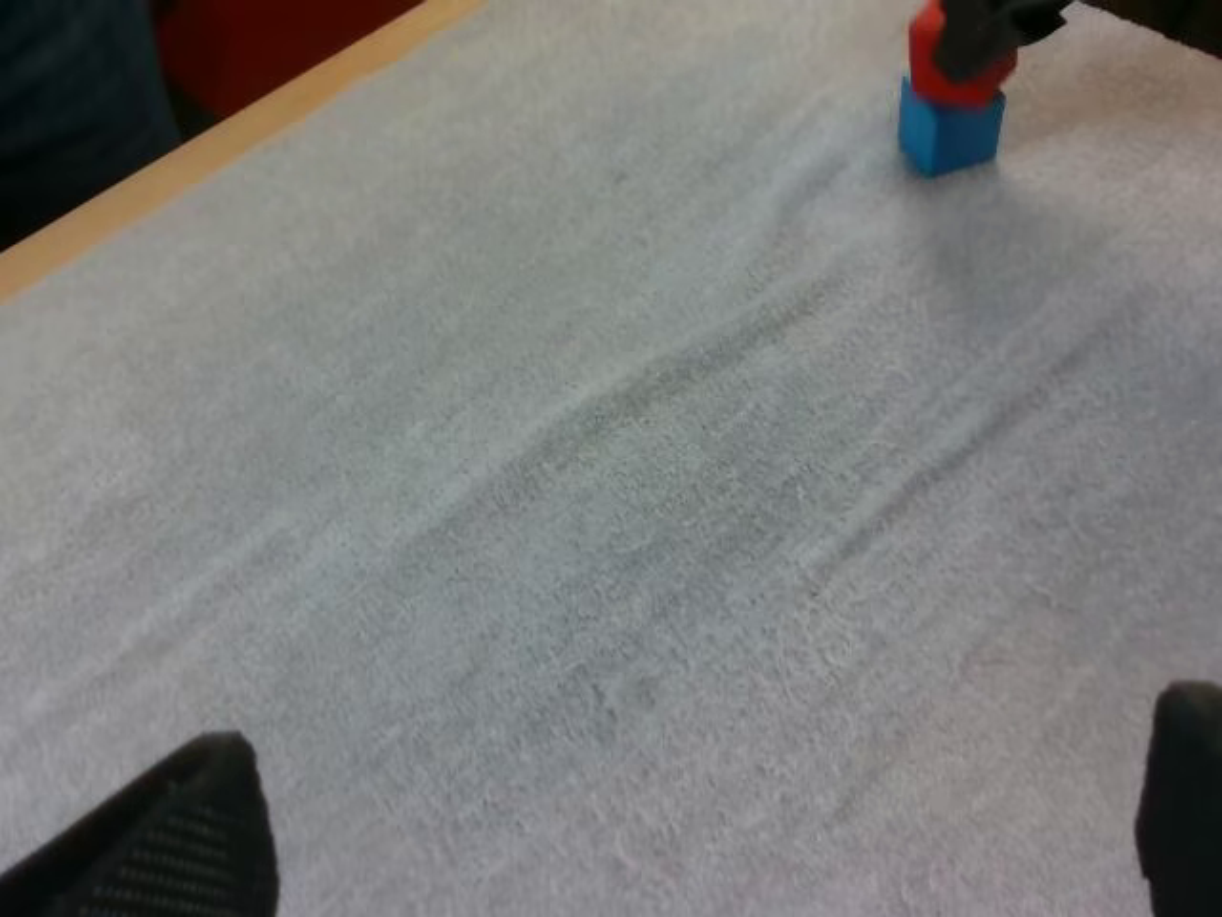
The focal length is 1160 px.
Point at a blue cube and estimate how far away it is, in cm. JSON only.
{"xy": [944, 138], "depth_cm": 56.7}
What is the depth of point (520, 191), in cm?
61.3
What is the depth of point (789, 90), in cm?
62.8
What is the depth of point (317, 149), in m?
0.654
